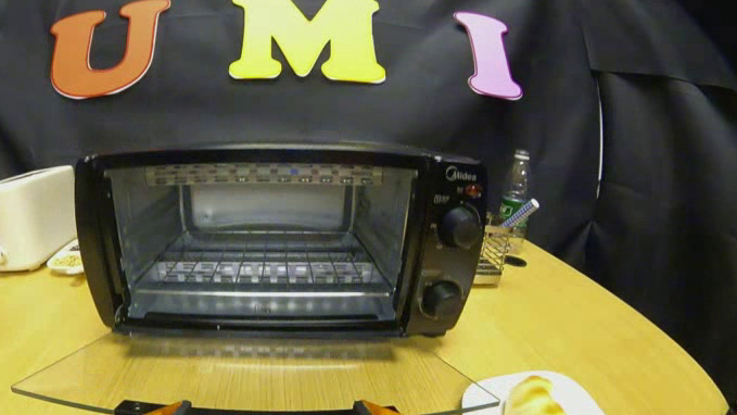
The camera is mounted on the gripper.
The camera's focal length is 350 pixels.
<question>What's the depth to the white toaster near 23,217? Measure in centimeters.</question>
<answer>30 cm</answer>
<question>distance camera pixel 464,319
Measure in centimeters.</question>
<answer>34 cm</answer>
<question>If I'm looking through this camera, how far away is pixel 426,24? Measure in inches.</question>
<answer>28 in</answer>
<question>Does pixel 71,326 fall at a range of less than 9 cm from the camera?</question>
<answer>no</answer>
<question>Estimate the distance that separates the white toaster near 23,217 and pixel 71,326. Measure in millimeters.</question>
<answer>233 mm</answer>
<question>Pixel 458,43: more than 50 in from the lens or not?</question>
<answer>no</answer>
